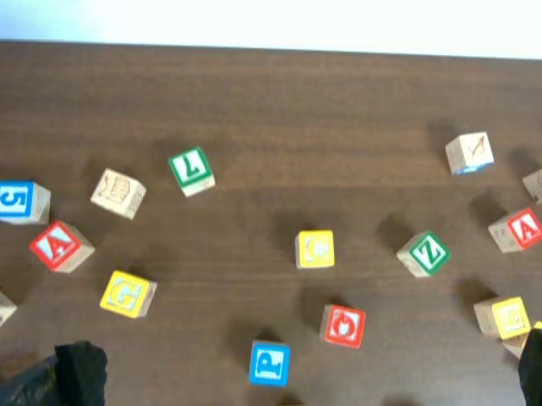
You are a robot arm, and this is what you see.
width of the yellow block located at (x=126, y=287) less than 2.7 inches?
Yes.

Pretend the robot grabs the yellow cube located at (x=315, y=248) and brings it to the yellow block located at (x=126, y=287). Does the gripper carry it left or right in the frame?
Left.

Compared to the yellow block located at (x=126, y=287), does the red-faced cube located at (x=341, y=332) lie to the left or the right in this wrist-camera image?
Right.

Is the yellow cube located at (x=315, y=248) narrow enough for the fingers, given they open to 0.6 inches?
No.

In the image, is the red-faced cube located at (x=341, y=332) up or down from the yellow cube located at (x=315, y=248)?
Down.

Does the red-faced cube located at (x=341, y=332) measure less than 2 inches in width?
Yes.

